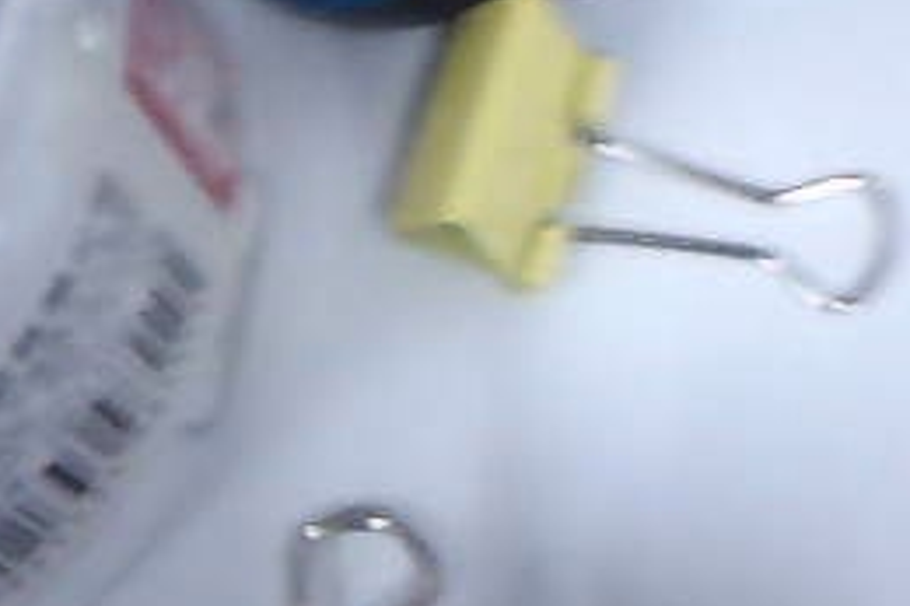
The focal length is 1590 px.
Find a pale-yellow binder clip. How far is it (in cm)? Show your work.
Position in the image: (516, 124)
Edges: (431, 95), (871, 293)
Size in the image = sqrt((871 - 431)^2 + (293 - 95)^2) = 482 px
Real size ≈ 4.7 cm
Depth = focal length * real size / size in the image = 1590 * 4.7 / 482 = 15.5 cm
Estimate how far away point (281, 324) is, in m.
0.165
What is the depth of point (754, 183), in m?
0.162
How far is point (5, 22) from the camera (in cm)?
11.3
